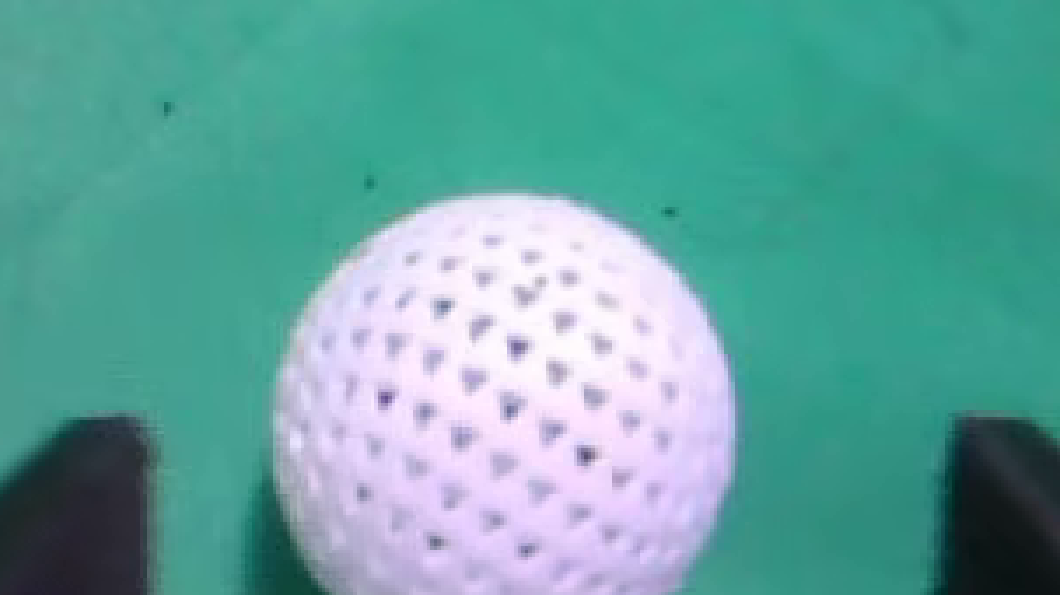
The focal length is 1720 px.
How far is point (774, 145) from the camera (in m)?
0.17
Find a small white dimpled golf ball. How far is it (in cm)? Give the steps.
Location: (509, 418)
Edge pixels: (278, 432), (732, 432)
Span in the image = 732 - 278 = 454 px
Physical span ≈ 3.8 cm
Depth = focal length × physical span / span in the image = 1720 × 3.8 / 454 = 14.4 cm
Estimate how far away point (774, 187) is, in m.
0.17
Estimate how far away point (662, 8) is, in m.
0.17
